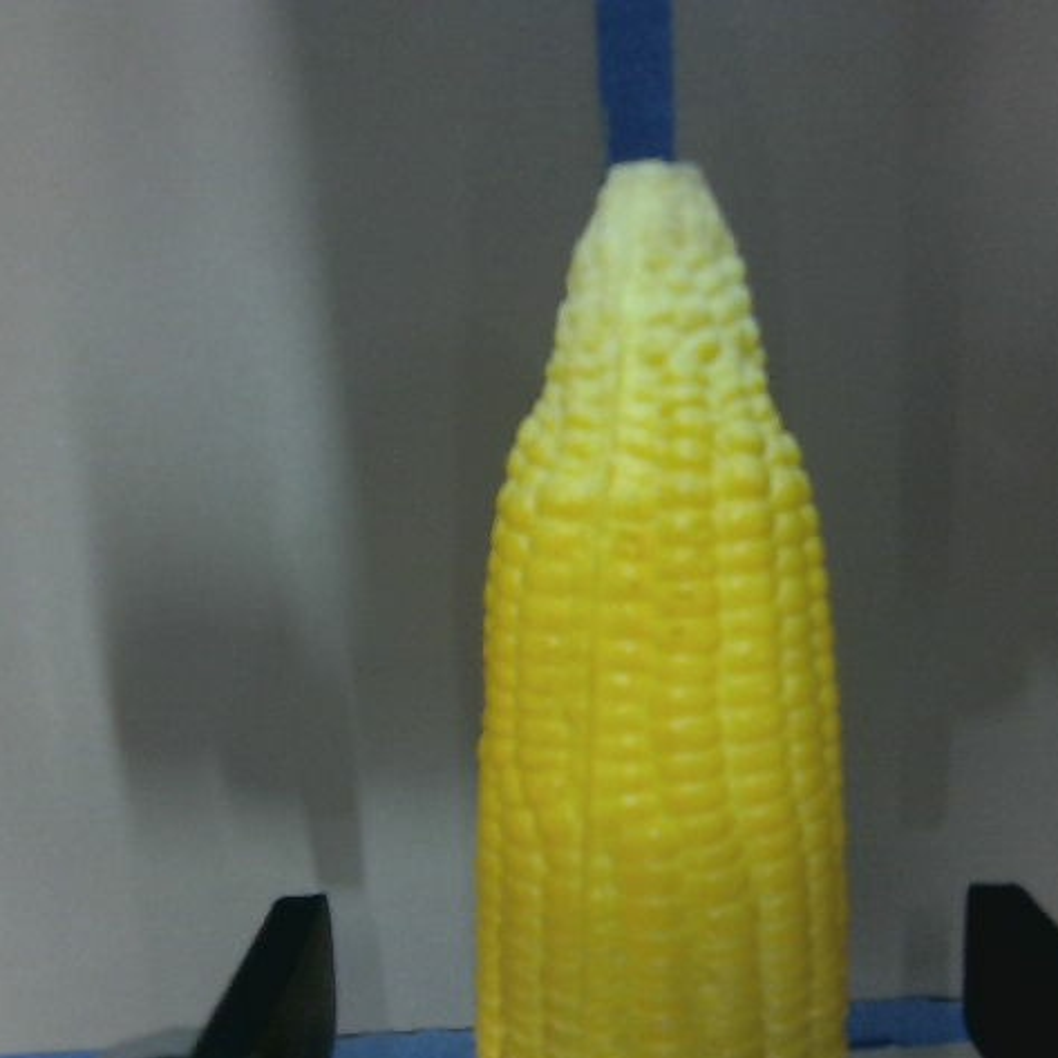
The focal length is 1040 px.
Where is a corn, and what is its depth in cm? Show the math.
Pixel: (667, 900)
Opposite edges: (486, 617), (828, 617)
Size in pixels = 828 − 486 = 342 px
True size ≈ 4.2 cm
Distance = focal length × true size / size in pixels = 1040 × 4.2 / 342 = 12.8 cm
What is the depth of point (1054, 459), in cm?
15.7
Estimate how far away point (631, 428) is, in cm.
11.6
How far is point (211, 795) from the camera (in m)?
0.164
